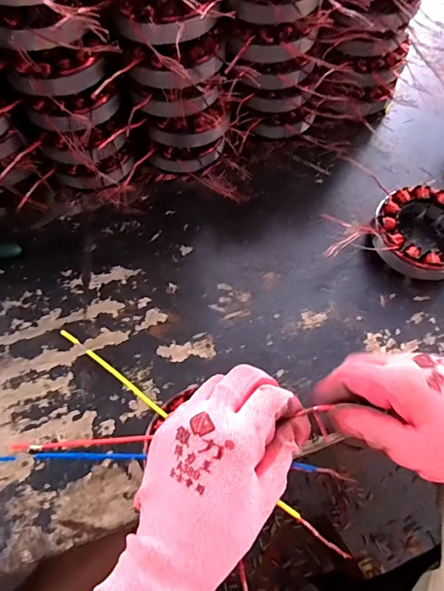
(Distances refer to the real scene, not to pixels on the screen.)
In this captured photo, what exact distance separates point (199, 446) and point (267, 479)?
4.8 centimetres

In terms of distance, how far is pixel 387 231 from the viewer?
384mm

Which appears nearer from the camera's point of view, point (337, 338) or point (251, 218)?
point (337, 338)

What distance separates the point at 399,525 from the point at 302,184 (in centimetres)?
69.7

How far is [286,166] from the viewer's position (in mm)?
446

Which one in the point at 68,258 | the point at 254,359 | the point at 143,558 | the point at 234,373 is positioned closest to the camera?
the point at 143,558

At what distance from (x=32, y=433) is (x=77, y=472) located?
4.5 cm

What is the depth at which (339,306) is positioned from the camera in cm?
38.4

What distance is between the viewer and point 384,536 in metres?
0.82

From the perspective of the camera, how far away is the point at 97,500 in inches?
12.23

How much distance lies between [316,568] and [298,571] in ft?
0.11

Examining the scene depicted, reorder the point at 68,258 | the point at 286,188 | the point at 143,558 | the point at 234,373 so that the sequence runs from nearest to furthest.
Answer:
1. the point at 143,558
2. the point at 234,373
3. the point at 68,258
4. the point at 286,188

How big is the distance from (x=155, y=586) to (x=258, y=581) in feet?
2.18

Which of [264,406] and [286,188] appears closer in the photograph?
[264,406]

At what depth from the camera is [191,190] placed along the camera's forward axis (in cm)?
42.4

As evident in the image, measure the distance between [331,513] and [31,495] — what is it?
66.3 cm

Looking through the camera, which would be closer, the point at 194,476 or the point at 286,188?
the point at 194,476

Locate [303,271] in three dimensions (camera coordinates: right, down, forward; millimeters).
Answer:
(74, -23, 401)

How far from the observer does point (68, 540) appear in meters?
0.30

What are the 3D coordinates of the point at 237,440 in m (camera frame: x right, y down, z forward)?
(0.009, 0.078, 0.243)

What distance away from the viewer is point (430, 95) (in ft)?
1.60

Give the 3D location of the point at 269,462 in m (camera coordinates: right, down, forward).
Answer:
(0.028, 0.099, 0.269)

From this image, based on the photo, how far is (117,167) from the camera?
0.40m
